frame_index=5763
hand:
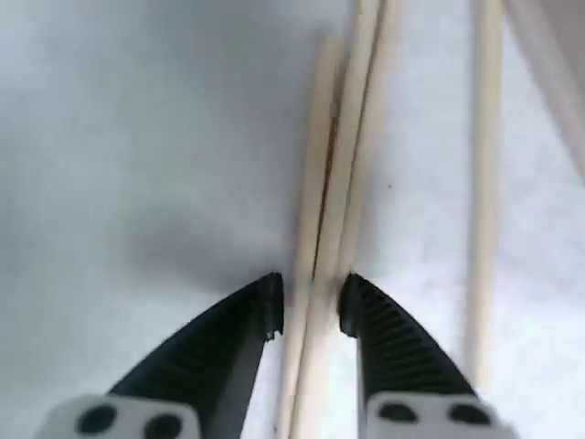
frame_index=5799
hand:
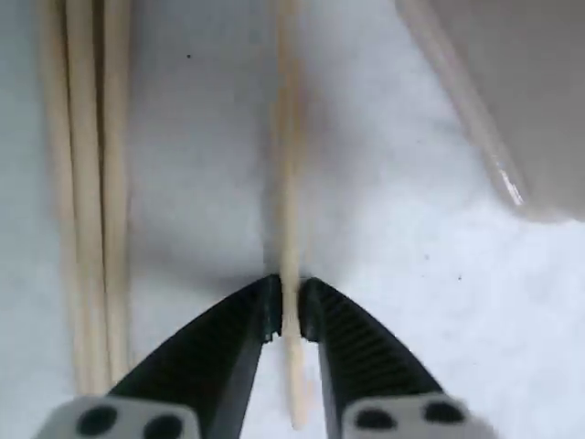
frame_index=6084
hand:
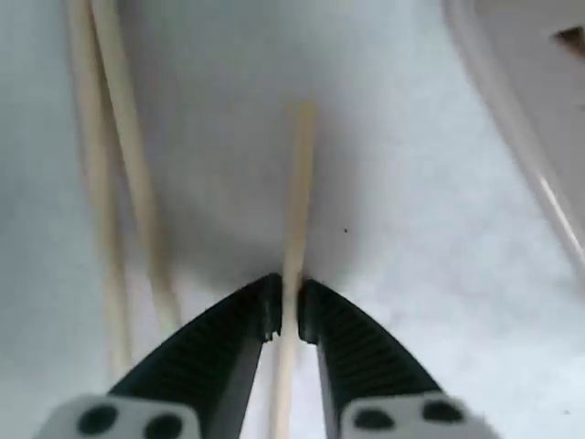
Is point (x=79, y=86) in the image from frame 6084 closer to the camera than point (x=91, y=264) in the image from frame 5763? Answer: yes
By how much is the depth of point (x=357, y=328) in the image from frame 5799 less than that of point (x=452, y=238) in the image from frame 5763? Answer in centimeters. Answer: 4.3 centimetres
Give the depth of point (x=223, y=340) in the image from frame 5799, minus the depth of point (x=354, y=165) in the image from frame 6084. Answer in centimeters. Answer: -2.8 centimetres
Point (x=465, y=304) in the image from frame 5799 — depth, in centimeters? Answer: 15.9 centimetres
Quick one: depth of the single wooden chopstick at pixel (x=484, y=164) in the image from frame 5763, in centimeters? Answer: 14.6 centimetres
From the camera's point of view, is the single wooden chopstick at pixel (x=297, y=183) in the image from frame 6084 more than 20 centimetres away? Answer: no
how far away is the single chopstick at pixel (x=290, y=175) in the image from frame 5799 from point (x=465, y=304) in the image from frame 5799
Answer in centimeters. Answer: 8.4 centimetres
